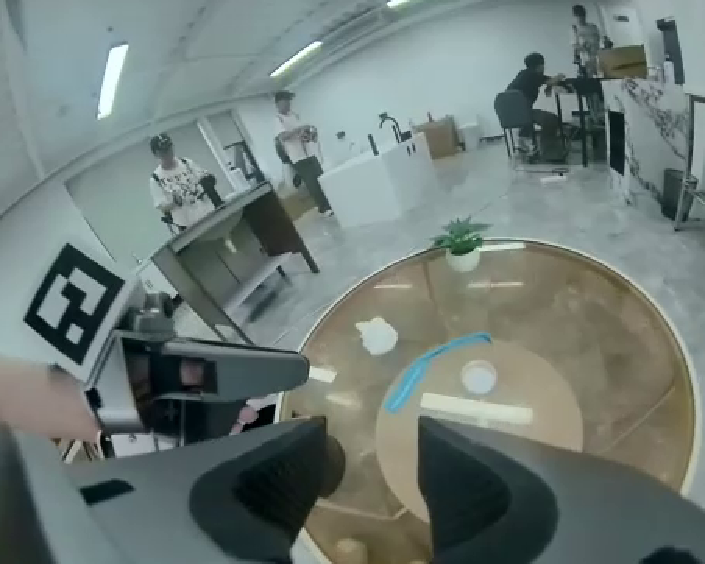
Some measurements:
Tell me how far into the scene pixel 386,88 sits, measured from the camera. [metres] No need to be exact.
approx. 3.8 m
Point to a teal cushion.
This image doesn't seem to have a teal cushion in it.
Locate any paper with one point.
376,332
